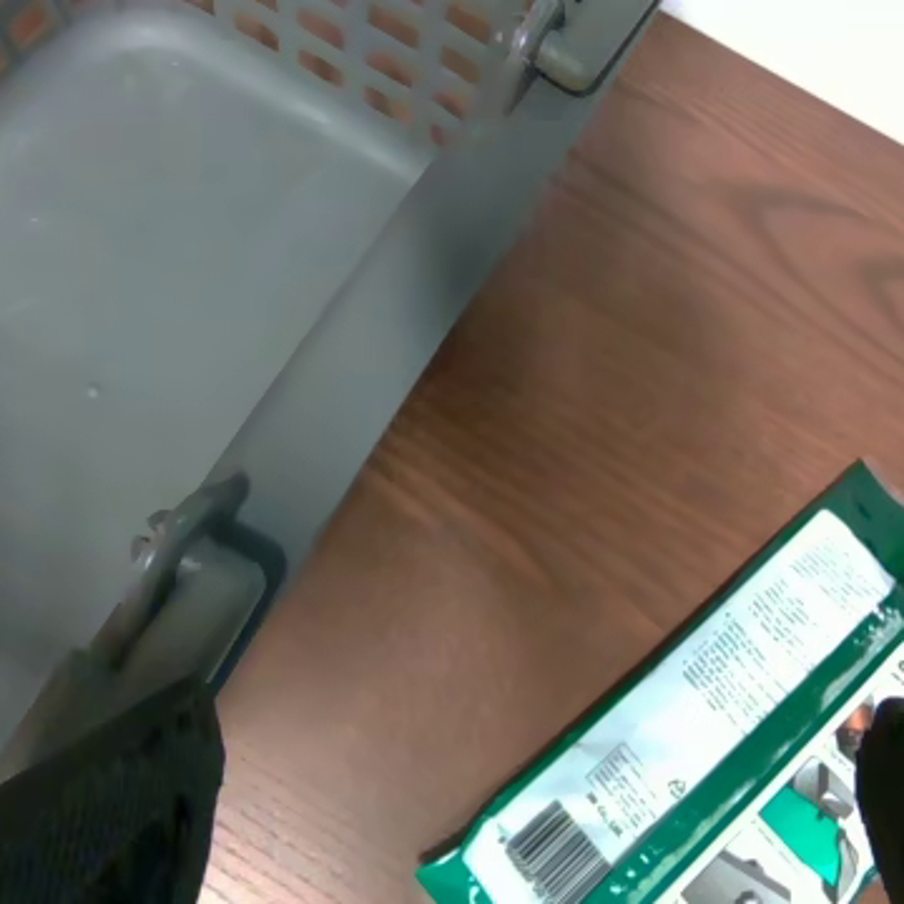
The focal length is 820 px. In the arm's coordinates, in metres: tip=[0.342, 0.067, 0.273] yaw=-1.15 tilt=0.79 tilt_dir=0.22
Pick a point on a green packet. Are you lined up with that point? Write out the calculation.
Green packet: pixel (686, 799)
Spot straight below the gripper: (398, 723)
Gap right in the picture ≈ 0.125 m
Gap up in the picture ≈ -0.031 m
Picture right, in the arm's axes = (cos(yaw), sin(yaw)) = (cos(-1.15), sin(-1.15)) = (0.408, -0.913)
Picture up, in the arm's axes = (-sin(yaw), cos(yaw)) = (0.913, 0.408)
Move = gap right × picture right + gap up × picture up = 0.125 × (0.408, -0.913) + (-0.031) × (0.913, 0.408) = (0.023, -0.127) m
Goal = tip + move = (0.342, 0.067) + (0.023, -0.127) = (0.365, -0.060) m
Distance to move = √(0.023² + (-0.127)²) = 0.129 m
Lined up (within 0.02 m)? 0.129 ≥ 0.02, so no
